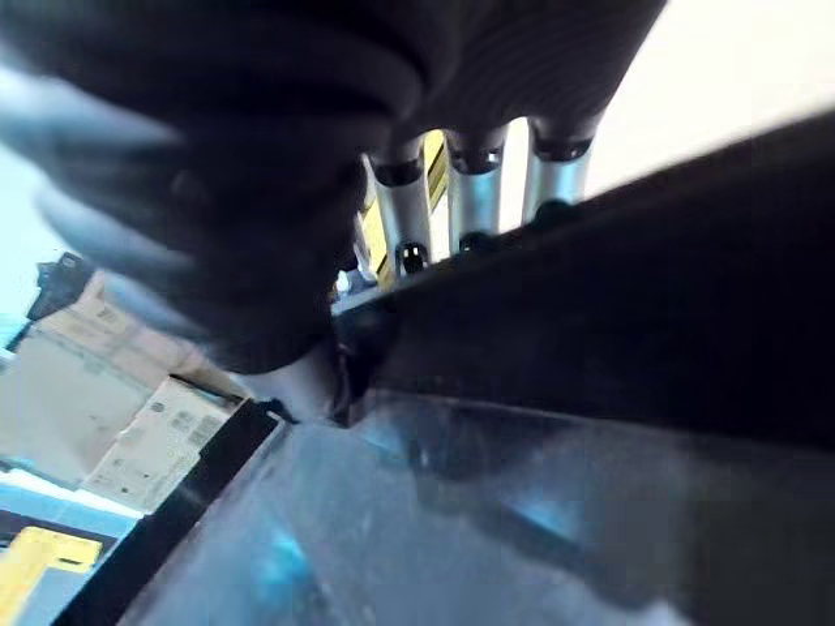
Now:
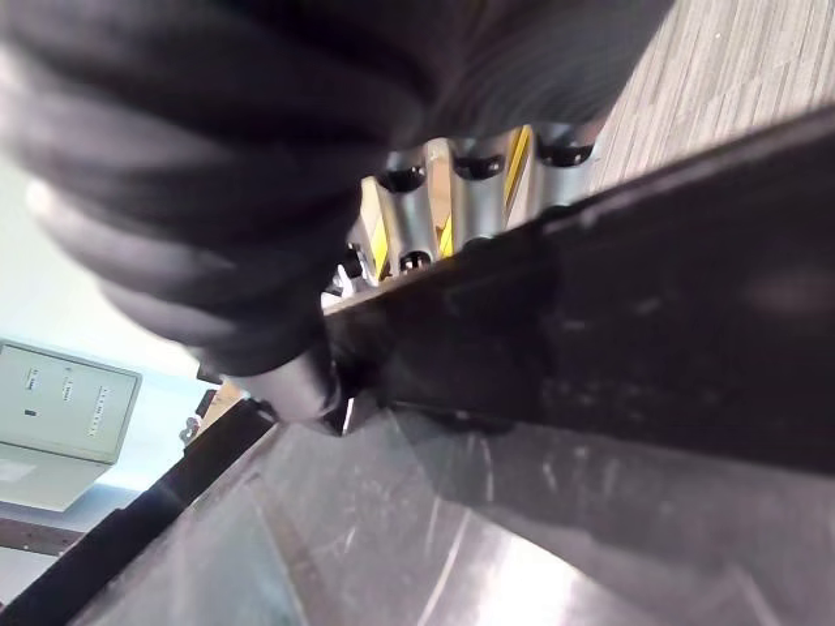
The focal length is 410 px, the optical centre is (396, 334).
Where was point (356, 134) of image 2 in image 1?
on the gripper
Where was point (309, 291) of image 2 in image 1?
on the gripper
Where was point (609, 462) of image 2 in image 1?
moved
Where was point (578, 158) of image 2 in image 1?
on the gripper
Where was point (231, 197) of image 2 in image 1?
on the gripper
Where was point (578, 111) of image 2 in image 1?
on the gripper
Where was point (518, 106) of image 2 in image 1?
on the gripper
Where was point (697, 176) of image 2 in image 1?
on the gripper
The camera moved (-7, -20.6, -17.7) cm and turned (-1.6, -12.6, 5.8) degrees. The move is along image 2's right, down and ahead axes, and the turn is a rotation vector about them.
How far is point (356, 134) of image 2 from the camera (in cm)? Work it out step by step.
Match in image 1: it moves with the camera, so can't triangulate
Depth by eye ~ 6.0 cm
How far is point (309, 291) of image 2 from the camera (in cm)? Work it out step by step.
Match in image 1: it moves with the camera, so can't triangulate
Depth by eye ~ 7.7 cm
